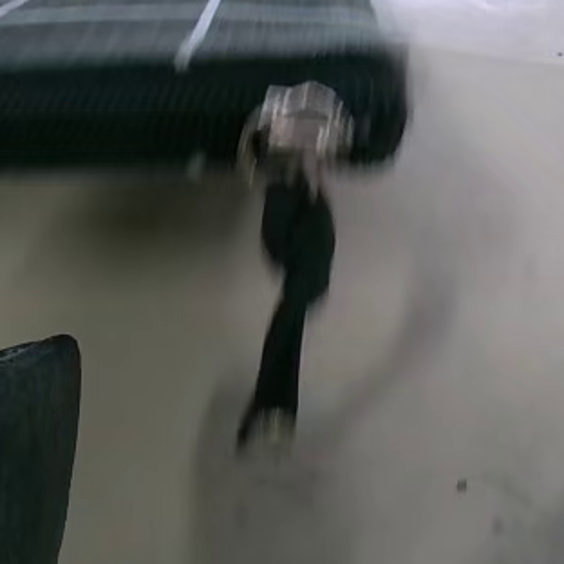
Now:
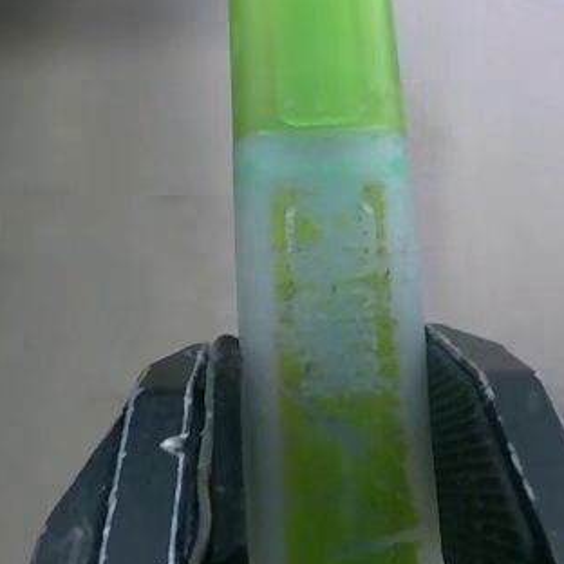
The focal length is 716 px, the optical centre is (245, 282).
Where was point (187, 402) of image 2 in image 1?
on the gripper
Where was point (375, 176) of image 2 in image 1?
moved
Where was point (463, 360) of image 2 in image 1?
on the gripper
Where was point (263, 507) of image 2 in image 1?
moved
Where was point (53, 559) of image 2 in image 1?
on the gripper
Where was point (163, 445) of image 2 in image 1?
on the gripper
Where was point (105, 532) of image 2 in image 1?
on the gripper
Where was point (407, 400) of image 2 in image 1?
moved
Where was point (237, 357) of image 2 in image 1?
on the gripper
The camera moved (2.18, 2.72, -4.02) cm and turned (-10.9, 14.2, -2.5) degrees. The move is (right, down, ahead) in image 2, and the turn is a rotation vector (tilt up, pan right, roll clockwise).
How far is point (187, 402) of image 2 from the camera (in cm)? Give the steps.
Match in image 1: it moves with the camera, so can't triangulate
Estimated depth ≈ 7.8 cm
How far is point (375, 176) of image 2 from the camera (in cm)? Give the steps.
Match in image 1: it moved, so can't triangulate
Estimated depth ≈ 9.2 cm
